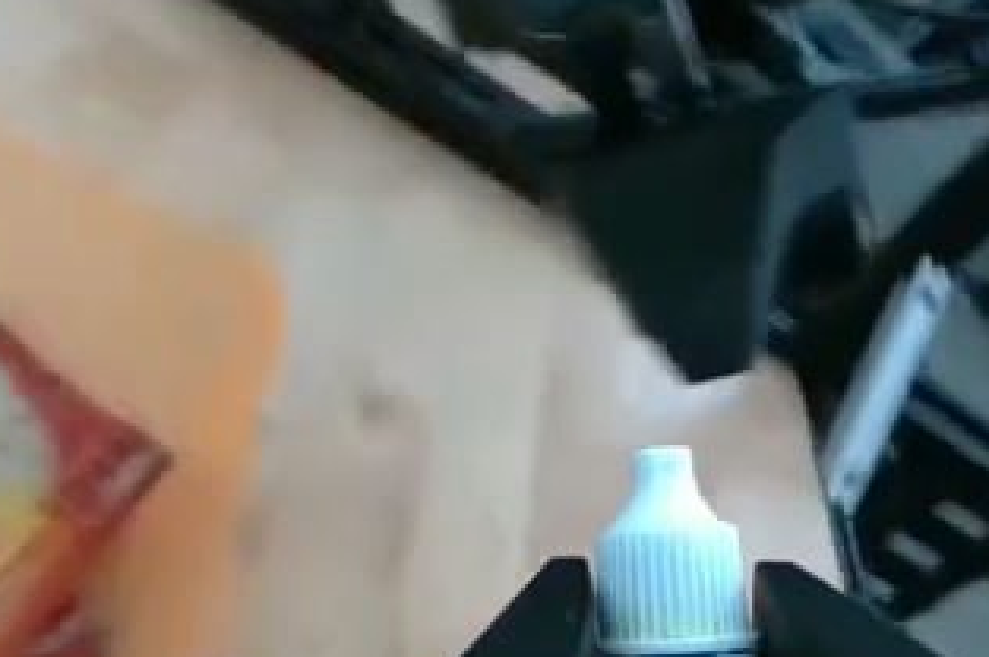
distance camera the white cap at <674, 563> 10.2 centimeters
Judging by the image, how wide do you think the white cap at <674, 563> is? 1.5 centimeters
